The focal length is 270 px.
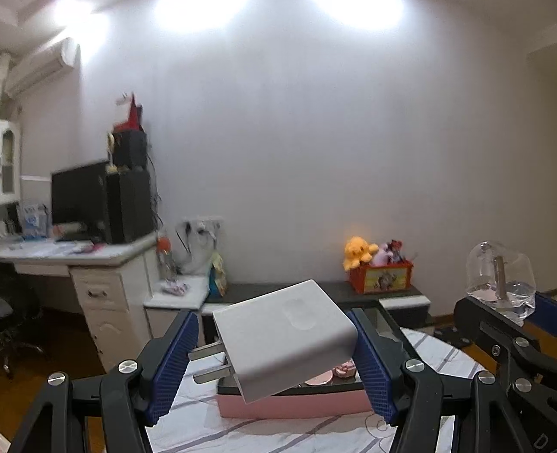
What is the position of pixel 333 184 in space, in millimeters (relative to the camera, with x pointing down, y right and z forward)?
(-230, 299, 1417)

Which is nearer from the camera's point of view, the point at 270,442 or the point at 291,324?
the point at 291,324

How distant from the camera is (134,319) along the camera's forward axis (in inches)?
40.33

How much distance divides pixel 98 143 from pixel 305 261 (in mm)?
1498

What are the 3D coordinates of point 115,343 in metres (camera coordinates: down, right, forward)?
(0.549, -0.780, 1.006)

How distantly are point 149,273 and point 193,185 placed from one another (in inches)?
20.98

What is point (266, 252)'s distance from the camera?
147.3cm

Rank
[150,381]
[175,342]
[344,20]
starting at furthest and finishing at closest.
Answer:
[344,20], [175,342], [150,381]

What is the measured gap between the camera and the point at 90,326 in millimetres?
981

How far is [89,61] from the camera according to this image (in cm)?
125.9

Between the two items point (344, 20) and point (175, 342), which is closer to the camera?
point (175, 342)

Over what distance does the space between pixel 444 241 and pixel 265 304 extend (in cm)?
175.6

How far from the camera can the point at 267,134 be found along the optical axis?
1370 millimetres

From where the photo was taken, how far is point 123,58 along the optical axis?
1.27 meters

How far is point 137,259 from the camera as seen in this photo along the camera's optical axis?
3.645 feet

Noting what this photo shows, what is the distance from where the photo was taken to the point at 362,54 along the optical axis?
1298mm

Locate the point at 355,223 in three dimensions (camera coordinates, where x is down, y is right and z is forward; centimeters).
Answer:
(-1.9, 43.2, 145.3)

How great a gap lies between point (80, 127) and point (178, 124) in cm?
76.7

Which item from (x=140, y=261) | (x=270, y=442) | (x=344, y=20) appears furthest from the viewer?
(x=344, y=20)

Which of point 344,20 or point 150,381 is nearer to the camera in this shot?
point 150,381

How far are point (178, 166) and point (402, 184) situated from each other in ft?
4.17

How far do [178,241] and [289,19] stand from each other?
1.50m

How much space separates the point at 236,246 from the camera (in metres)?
1.46
